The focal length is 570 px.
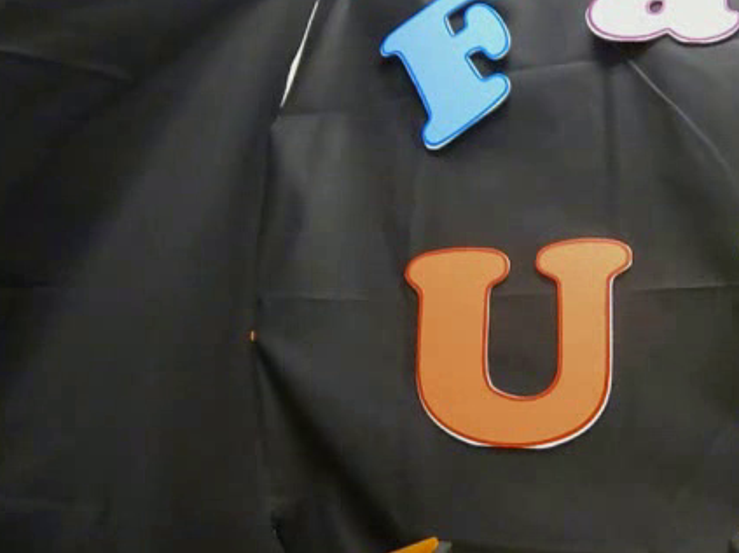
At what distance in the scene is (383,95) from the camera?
847 millimetres

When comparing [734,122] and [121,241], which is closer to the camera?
[734,122]

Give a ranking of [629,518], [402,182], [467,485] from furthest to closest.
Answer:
[402,182] → [467,485] → [629,518]

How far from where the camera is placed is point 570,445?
0.56 metres

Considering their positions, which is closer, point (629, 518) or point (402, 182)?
point (629, 518)

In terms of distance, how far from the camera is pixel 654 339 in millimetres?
534

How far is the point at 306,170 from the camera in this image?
2.769 feet

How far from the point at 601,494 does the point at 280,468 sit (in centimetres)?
45.2

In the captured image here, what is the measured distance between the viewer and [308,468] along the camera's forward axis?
0.75m

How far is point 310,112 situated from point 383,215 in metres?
0.26

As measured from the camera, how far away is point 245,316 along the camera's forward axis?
80.9cm

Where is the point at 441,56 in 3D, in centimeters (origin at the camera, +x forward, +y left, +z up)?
(80.3, -8.4, 38.7)

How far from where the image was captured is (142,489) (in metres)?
0.64

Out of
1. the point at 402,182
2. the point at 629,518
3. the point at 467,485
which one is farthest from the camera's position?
the point at 402,182

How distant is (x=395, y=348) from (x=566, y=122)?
15.69 inches

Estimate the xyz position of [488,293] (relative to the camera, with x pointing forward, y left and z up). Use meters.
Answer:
(0.666, -0.145, -0.024)

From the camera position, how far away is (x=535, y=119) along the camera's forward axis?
0.68m

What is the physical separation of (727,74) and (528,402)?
1.729ft

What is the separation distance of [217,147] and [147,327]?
0.32 meters

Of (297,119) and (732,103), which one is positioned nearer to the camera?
(732,103)

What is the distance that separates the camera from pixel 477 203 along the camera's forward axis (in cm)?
70.7

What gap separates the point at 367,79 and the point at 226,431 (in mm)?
642

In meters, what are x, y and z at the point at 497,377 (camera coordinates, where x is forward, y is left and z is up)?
(0.637, -0.149, -0.137)
